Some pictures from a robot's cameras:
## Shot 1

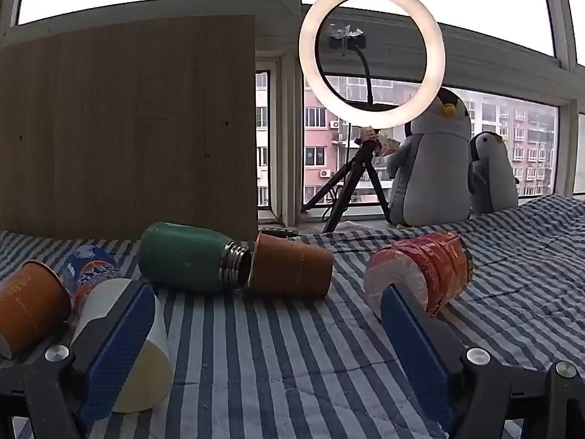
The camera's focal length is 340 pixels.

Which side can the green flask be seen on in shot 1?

left

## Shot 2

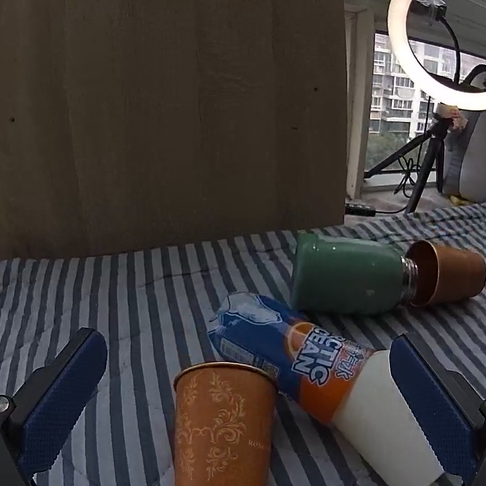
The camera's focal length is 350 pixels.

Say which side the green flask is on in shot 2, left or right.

right

